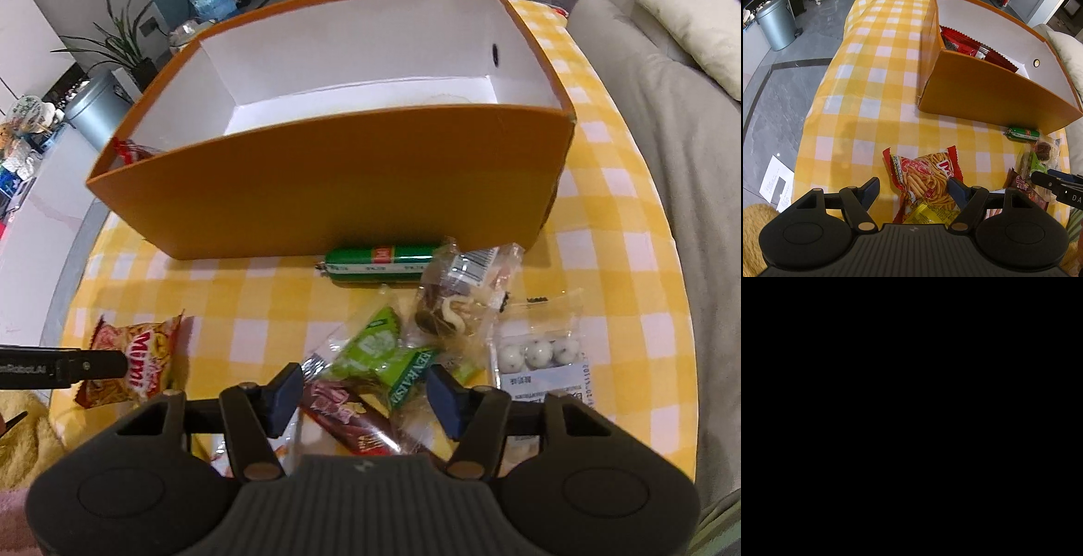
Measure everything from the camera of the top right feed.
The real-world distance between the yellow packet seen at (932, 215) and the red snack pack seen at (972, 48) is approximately 18.8 cm.
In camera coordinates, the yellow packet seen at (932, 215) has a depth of 17.0 cm.
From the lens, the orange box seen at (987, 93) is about 16.7 cm away.
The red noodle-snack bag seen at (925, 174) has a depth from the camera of 15.4 cm.
